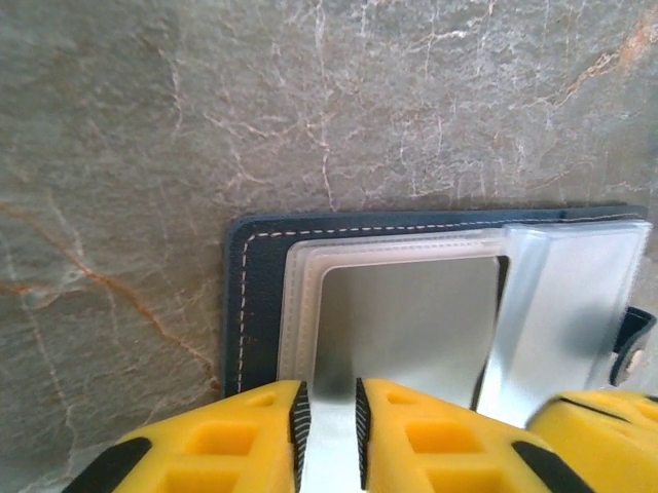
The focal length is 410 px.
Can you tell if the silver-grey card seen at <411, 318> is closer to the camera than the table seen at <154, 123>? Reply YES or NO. NO
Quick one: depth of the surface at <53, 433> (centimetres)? Looks like 7cm.
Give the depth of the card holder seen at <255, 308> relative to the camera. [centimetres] Depth: 8cm.
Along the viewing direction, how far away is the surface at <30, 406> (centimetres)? Maybe 7cm.
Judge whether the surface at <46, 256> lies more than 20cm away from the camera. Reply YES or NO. NO
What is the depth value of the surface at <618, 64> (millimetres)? Around 117mm.
